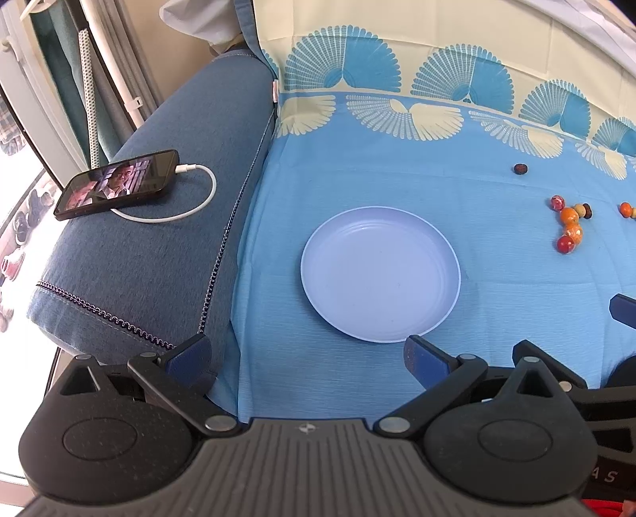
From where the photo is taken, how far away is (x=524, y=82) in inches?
18.65

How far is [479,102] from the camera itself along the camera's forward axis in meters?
0.553

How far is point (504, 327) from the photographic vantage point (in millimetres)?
306

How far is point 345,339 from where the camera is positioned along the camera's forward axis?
1.073 feet

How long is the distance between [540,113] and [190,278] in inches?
34.10

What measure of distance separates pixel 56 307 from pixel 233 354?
0.655ft

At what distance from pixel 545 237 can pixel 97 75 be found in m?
1.046

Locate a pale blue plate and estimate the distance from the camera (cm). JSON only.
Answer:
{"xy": [381, 275], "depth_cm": 36.7}

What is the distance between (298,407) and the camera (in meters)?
0.289

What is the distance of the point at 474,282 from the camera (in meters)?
0.346

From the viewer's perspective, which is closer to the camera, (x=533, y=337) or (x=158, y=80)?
(x=533, y=337)

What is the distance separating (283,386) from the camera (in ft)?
0.992

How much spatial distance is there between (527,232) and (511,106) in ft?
1.333

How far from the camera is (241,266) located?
379mm

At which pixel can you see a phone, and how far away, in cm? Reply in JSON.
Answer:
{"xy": [117, 184], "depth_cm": 26.8}

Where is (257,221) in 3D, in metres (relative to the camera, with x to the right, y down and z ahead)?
(-0.076, -0.065, 0.428)

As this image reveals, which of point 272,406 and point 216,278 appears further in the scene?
point 216,278

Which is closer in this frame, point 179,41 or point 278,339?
point 278,339

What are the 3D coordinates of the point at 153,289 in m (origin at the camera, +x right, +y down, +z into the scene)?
(-0.146, 0.022, 0.249)

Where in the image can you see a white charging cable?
(214, 185)
